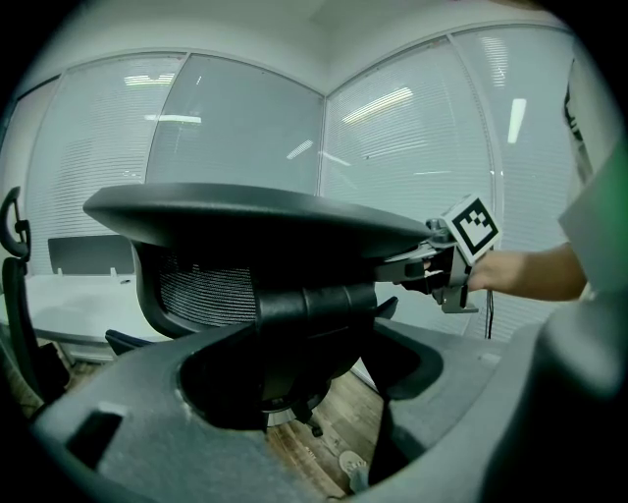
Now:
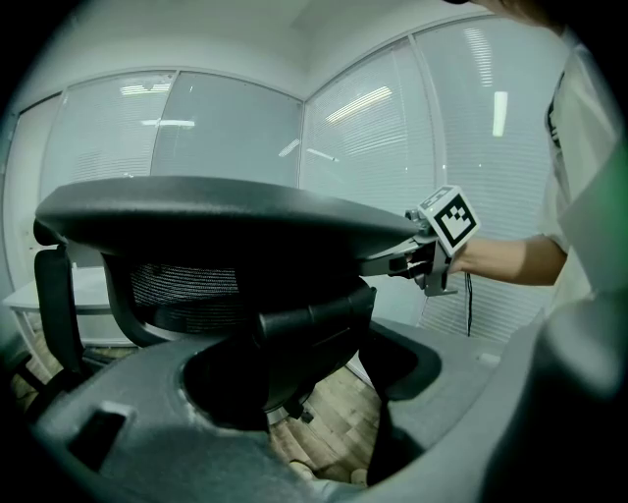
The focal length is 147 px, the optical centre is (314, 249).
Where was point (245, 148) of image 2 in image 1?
[259, 142]
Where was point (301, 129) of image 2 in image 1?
[322, 125]
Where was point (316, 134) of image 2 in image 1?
[338, 132]
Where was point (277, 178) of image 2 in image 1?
[294, 178]
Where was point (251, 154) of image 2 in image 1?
[266, 149]
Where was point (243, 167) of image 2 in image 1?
[257, 163]
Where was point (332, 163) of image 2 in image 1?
[362, 163]
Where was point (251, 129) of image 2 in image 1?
[266, 121]
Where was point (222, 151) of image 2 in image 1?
[232, 144]
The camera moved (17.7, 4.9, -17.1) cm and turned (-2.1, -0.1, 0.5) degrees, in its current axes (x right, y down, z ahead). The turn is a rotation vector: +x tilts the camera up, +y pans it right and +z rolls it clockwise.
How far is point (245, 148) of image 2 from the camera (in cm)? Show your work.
Match in image 1: (259, 142)
Lens distortion: too large to triangulate
Estimated depth ≈ 103.5 cm
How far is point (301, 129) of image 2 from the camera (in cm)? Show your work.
Match in image 1: (322, 125)
Lens distortion: too large to triangulate
Estimated depth ≈ 125.9 cm
